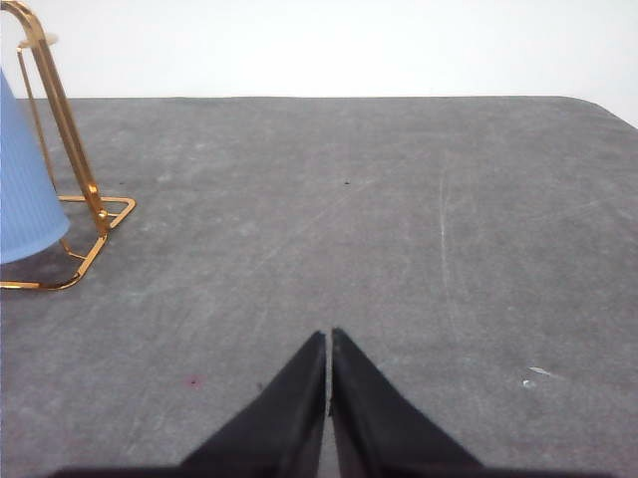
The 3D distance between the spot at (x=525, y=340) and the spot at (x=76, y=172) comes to 12.9 inches.
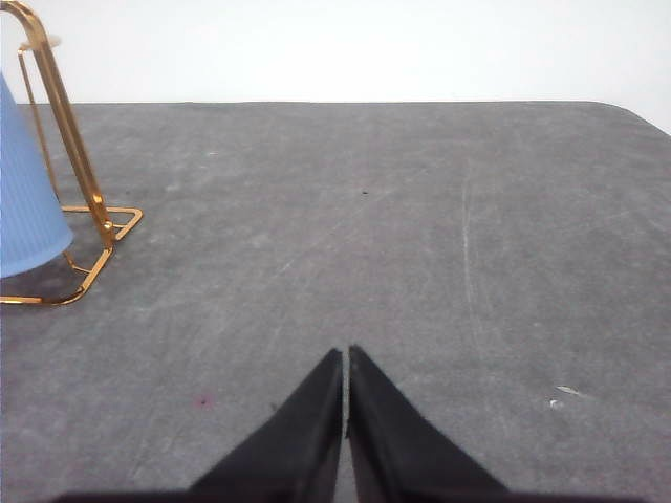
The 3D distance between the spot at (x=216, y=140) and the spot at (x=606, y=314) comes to 17.2 inches.
